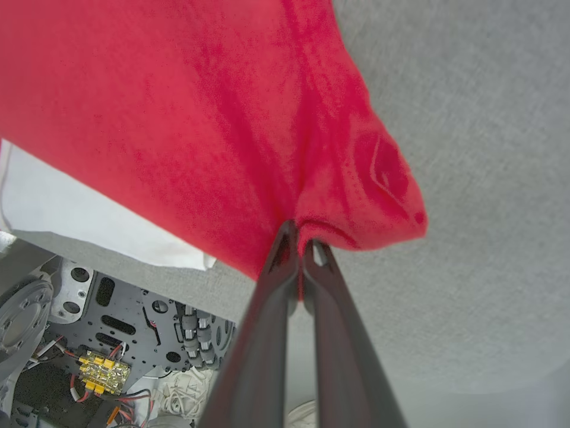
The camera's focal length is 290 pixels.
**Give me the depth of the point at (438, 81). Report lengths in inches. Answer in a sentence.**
The camera sees the point at (438, 81) at a depth of 5.0 inches.

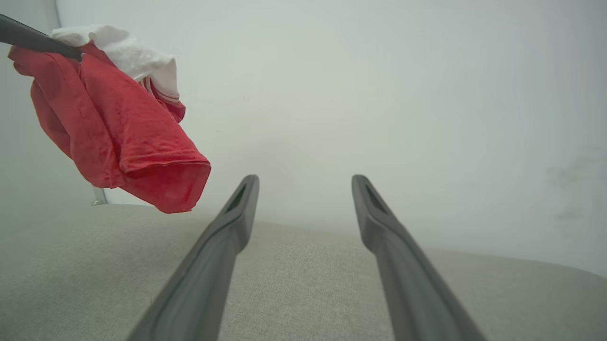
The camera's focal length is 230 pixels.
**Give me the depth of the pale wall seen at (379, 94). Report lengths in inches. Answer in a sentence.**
The camera sees the pale wall seen at (379, 94) at a depth of 20.0 inches.

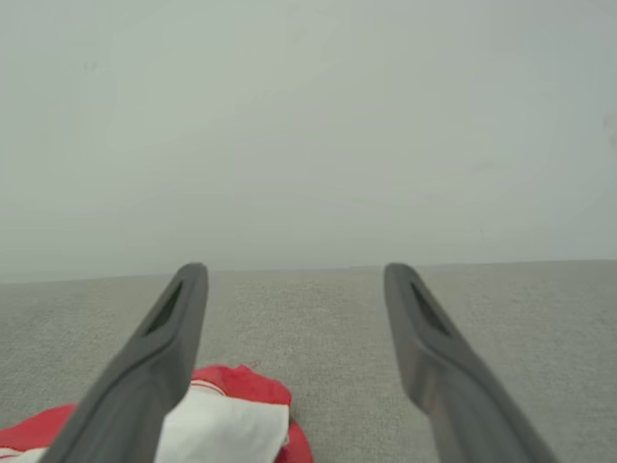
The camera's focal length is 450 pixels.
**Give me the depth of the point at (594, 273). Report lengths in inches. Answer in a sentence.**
The camera sees the point at (594, 273) at a depth of 17.8 inches.

